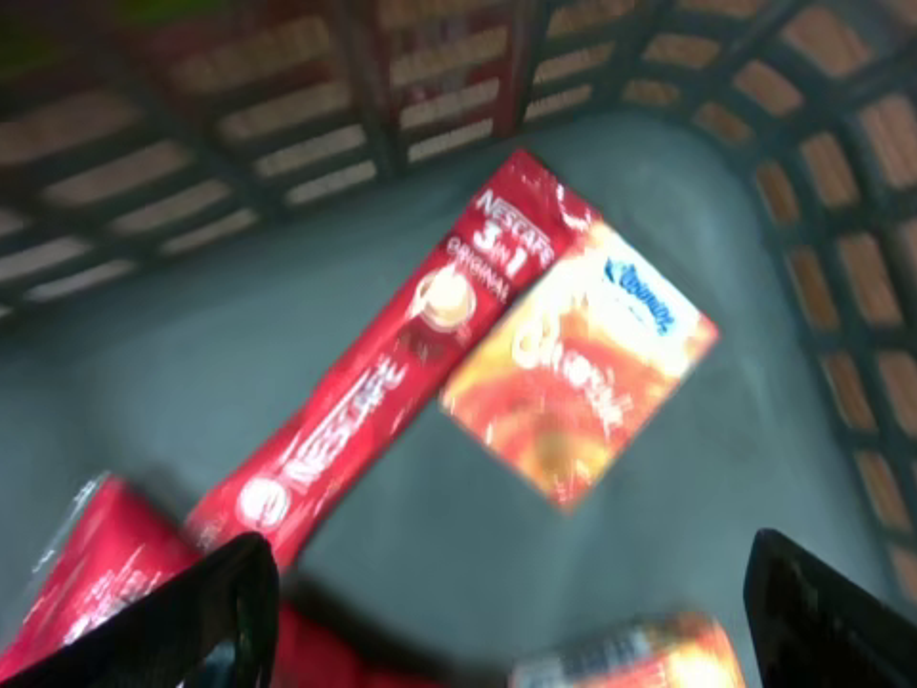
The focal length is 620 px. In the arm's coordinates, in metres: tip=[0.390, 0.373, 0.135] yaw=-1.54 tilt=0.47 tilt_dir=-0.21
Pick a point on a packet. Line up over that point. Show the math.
Packet: pixel (526, 218)
Going straight down, the gripper lands at: (469, 444)
Error right in the picture ≈ 0.016 m
Error up in the picture ≈ 0.074 m
Picture right, in the arm's axes = (cos(yaw), sin(yaw)) = (cos(-1.54), sin(-1.54)) = (0.031, -1.000)
Picture up, in the arm's axes = (-sin(yaw), cos(yaw)) = (1.000, 0.031)
Move = error right × picture right + error up × picture up = 0.016 × (0.031, -1.000) + 0.074 × (1.000, 0.031) = (0.074, -0.014) m
New position = tip + move = (0.390, 0.373) + (0.074, -0.014) = (0.464, 0.359) m
Length of the move = √(0.074² + (-0.014)²) = 0.075 m
Lined up before moving (within 0.02 m)? 0.075 ≥ 0.02, so no
